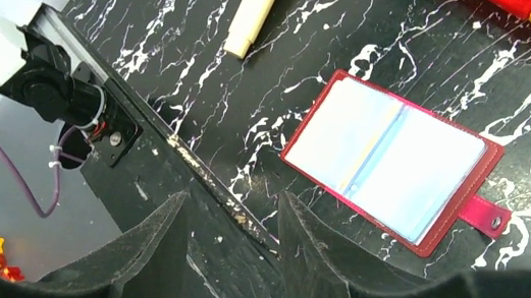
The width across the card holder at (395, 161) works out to 4.0 inches.
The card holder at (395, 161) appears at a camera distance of 13.1 inches.
